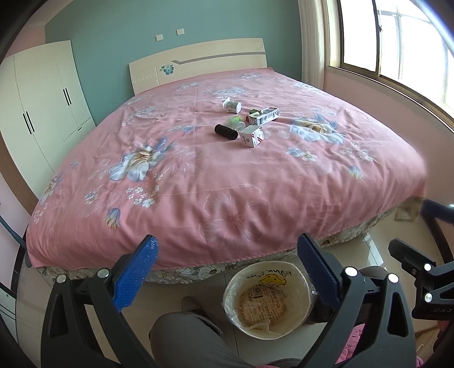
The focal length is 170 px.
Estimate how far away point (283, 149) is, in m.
0.442
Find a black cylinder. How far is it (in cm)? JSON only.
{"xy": [225, 132], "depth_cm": 53.8}
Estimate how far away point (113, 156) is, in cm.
57.4
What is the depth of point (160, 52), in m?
1.568
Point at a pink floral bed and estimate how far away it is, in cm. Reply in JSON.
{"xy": [227, 181], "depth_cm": 38.0}
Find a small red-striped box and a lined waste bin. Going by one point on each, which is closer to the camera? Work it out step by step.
Small red-striped box: pixel (252, 136), depth ≈ 45.9 cm
Lined waste bin: pixel (266, 297), depth ≈ 62.6 cm
Depths: 45.9 < 62.6
Closer to the camera: small red-striped box
